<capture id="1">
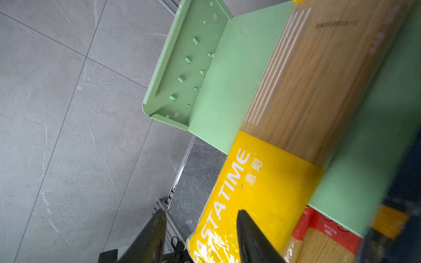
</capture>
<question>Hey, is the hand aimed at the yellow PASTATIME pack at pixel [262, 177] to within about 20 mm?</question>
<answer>no</answer>
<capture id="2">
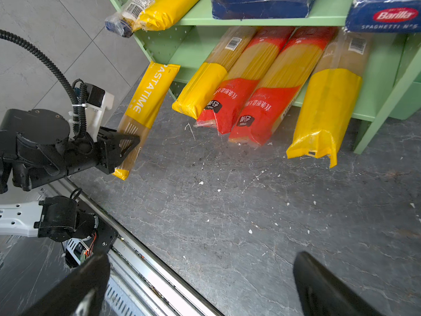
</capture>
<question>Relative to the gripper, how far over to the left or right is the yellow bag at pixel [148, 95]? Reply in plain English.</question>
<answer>About 129 mm to the left.</answer>
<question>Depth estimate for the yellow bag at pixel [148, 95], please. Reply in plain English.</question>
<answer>Roughly 427 mm from the viewpoint.</answer>
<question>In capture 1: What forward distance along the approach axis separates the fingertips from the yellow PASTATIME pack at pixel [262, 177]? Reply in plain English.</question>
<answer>It's 24 mm.</answer>
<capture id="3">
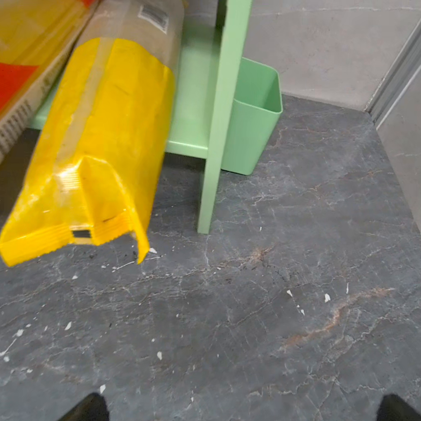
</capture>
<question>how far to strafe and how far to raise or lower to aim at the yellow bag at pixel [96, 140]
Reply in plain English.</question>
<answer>Shift it 79 mm to the left and 69 mm up.</answer>
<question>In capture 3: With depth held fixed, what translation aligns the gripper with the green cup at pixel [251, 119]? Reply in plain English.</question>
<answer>You'd go 2 mm to the right and 68 mm up.</answer>
